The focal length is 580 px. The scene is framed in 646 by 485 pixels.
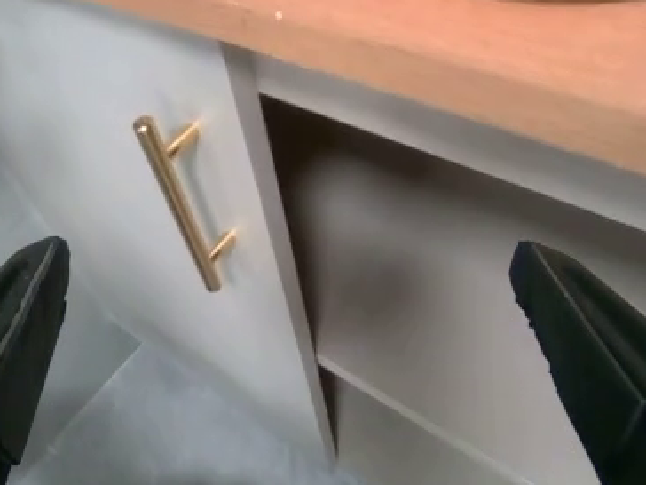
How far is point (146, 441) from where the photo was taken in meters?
0.886

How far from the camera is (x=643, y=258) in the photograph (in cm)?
46.7

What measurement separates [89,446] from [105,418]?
51 millimetres

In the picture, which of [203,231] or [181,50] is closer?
[181,50]

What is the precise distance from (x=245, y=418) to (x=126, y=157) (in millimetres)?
575

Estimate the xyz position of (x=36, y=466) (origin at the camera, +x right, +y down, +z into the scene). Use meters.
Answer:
(-0.472, 0.370, 0.889)

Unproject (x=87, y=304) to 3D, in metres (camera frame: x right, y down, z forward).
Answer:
(-0.362, 0.096, 0.855)

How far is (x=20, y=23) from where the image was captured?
0.365 m

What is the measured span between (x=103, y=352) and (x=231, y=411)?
0.237 metres

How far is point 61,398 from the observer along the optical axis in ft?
2.916

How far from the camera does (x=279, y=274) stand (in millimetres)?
407

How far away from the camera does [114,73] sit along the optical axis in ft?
1.126

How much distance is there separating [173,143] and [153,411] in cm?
69.2

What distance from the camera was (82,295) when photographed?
0.842 metres

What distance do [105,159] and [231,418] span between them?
0.567m

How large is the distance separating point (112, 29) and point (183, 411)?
715 millimetres

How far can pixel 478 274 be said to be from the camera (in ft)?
1.572

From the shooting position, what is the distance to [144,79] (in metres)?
0.327

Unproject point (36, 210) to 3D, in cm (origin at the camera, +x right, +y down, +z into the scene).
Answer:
(-36.2, -4.1, 69.8)
